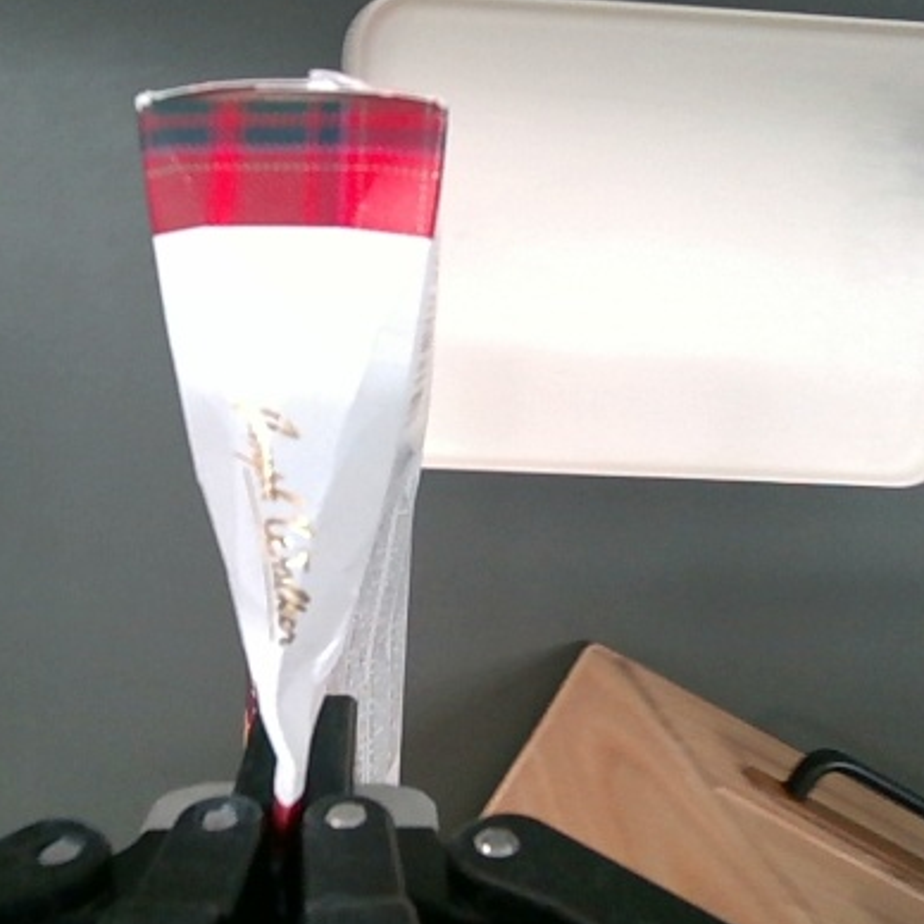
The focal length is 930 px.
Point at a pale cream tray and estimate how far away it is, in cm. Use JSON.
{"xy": [715, 215], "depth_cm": 53.0}
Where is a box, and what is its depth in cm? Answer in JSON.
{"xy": [296, 456], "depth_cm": 12.3}
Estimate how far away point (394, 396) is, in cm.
12.6
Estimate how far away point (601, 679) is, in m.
0.54
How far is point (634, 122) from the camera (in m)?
0.52
